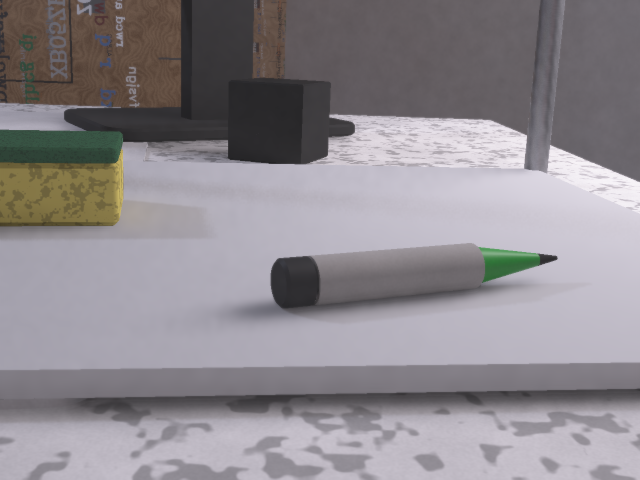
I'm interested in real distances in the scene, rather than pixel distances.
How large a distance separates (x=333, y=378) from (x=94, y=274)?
0.332 feet

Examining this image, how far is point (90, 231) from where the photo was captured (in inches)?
12.59

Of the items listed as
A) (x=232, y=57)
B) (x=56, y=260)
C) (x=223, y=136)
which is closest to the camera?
(x=56, y=260)

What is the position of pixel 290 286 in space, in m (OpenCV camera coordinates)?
(-0.008, 0.013, 0.232)

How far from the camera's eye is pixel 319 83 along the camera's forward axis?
57.2cm

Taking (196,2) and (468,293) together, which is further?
(196,2)

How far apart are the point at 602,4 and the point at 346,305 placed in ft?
11.93

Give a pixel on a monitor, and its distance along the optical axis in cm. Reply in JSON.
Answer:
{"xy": [203, 80], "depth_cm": 69.3}

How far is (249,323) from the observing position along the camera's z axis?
0.742 feet

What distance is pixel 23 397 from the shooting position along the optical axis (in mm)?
192

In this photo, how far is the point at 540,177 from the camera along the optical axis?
490 mm

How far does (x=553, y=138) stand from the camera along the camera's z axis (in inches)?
147.54

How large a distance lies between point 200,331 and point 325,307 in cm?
4.0

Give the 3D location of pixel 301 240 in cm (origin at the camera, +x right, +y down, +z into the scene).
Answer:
(-0.7, 0.0, 31.9)

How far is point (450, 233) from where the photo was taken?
340 millimetres

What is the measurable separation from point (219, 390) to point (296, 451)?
2.9 centimetres

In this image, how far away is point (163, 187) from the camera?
0.41m

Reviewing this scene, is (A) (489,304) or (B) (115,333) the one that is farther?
(A) (489,304)
